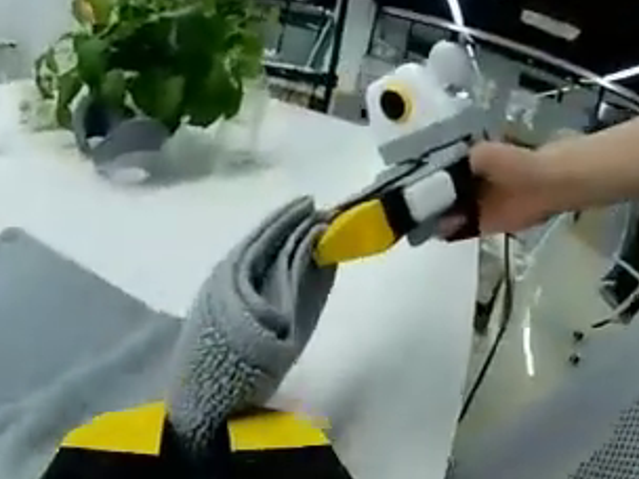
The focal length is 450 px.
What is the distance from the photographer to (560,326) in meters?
2.46

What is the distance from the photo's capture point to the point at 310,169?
2.798ft

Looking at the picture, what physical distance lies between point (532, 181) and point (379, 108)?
0.427 feet

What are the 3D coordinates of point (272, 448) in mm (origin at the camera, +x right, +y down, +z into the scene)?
(-8, 43, 84)

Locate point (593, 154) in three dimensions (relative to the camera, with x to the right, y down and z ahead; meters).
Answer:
(0.220, -0.058, 0.296)

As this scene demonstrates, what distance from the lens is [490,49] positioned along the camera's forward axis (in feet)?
16.59

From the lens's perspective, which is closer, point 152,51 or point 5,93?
point 152,51

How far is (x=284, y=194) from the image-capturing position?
0.67 m

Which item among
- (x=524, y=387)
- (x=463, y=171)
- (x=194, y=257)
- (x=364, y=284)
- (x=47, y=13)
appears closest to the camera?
(x=463, y=171)

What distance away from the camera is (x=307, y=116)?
1554 mm

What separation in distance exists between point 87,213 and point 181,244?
11.2 cm

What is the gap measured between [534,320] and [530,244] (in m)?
1.68

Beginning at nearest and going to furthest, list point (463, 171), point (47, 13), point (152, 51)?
point (463, 171) → point (152, 51) → point (47, 13)

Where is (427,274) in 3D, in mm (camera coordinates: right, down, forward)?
(137, 44, 548)

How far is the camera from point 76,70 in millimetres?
564

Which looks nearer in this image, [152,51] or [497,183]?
[497,183]

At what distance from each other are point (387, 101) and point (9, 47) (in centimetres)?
316.5

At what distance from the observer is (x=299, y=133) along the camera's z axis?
1.18m

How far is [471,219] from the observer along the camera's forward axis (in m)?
0.32

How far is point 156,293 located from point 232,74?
0.46m

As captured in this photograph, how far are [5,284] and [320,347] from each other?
0.828ft

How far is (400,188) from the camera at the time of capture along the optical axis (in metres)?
0.26

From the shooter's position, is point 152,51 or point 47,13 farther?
point 47,13
